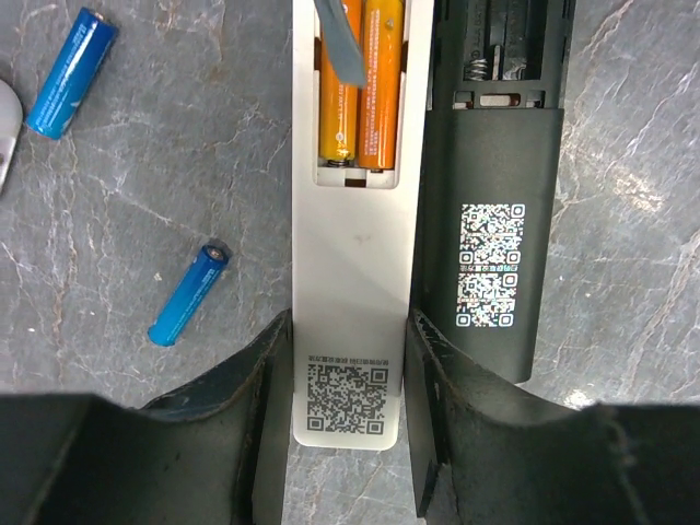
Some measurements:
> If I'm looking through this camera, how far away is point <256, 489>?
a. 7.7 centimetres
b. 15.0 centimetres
a
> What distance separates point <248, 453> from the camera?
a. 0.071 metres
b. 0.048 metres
a
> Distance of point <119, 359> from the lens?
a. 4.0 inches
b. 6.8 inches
b
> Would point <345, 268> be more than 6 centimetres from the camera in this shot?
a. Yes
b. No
a
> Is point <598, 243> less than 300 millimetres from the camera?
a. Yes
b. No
a
